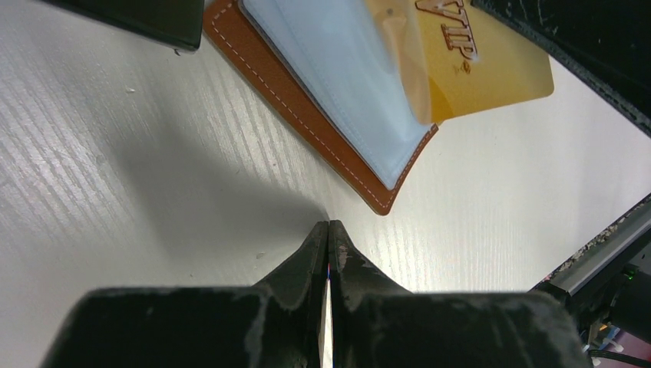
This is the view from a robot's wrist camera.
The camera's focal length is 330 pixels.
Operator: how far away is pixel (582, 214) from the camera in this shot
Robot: 256 mm
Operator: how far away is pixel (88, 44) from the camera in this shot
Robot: 86 mm
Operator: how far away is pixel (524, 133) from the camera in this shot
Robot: 188 mm
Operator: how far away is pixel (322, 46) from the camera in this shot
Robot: 112 mm
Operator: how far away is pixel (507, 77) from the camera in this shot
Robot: 117 mm
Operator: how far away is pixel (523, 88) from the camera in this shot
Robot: 118 mm
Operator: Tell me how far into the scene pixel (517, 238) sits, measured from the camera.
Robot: 220 mm
